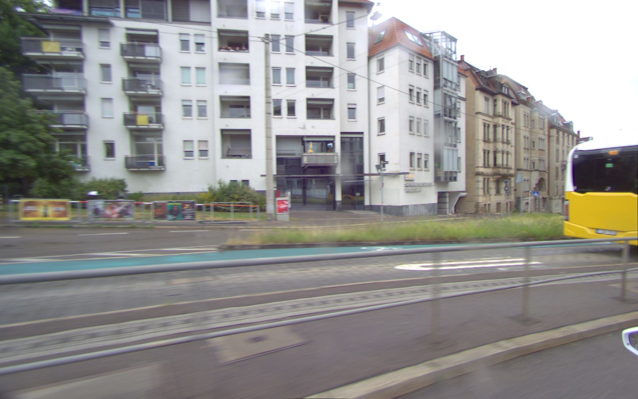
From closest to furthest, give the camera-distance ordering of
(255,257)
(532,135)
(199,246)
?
1. (255,257)
2. (199,246)
3. (532,135)

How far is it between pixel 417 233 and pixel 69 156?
21441 millimetres

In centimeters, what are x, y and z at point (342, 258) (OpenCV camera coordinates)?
(51, 133, 806)

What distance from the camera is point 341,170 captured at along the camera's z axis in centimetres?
3150

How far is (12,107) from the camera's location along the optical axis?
57.3ft

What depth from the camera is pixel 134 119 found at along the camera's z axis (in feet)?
90.0

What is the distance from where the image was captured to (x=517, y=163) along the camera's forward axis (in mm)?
50464

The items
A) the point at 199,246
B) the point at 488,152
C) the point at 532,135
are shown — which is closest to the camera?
the point at 199,246

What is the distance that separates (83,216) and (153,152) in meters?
19.8

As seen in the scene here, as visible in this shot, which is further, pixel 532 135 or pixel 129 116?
pixel 532 135

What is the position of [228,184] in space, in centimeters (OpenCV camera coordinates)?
(-764, -139, 2697)

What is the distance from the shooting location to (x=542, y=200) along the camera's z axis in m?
59.0

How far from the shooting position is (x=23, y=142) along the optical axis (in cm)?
1725

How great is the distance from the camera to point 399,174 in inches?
1165

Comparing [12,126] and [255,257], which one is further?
[12,126]

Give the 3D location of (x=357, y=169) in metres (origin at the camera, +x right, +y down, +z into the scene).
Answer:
(3.48, -3.00, 31.68)

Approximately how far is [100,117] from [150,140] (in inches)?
159

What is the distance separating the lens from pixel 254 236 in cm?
988

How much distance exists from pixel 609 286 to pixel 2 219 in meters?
21.1

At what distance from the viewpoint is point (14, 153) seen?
16577 millimetres

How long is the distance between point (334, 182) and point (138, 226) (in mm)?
18929

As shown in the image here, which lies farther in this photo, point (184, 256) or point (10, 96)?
point (10, 96)

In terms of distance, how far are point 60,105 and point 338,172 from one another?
2460 centimetres
